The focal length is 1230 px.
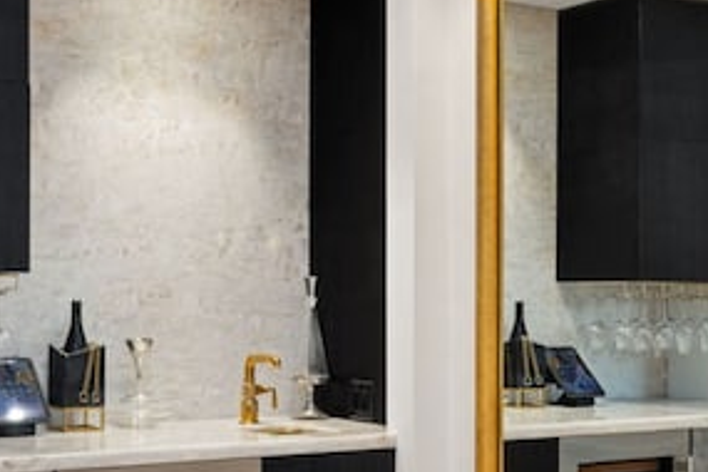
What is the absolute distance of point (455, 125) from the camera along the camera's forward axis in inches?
142

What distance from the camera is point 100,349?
3.52 meters

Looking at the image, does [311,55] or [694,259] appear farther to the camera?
[311,55]

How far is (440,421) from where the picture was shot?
11.6 feet

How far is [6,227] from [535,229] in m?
1.39

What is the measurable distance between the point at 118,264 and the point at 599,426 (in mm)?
1544

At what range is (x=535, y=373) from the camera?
3.29 m

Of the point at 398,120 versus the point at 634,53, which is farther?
the point at 398,120

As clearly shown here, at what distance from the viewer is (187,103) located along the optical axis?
3925 millimetres

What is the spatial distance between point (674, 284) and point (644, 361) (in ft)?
0.65

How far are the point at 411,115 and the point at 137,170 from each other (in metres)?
0.88

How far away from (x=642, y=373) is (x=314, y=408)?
125cm

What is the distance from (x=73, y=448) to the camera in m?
3.07

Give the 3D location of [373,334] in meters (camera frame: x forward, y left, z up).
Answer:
(3.70, -0.06, -0.29)

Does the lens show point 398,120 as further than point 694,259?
Yes

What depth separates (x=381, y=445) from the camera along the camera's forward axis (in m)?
3.52

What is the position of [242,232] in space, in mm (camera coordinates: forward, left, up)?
(3992, 364, 12)

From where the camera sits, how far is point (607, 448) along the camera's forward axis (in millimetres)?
3116

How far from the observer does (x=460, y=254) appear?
3.56 m

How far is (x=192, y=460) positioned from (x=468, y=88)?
1304mm

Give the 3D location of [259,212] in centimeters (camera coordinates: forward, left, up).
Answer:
(402, 31, 8)
